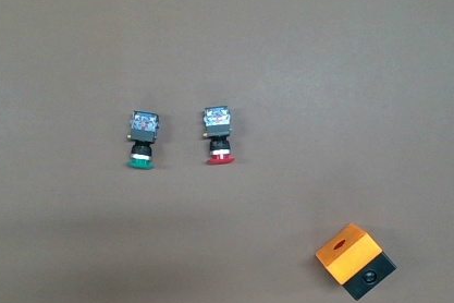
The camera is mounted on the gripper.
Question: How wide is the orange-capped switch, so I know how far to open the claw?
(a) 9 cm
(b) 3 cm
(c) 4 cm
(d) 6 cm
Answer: (a) 9 cm

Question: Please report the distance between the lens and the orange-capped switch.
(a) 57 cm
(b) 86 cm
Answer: (a) 57 cm

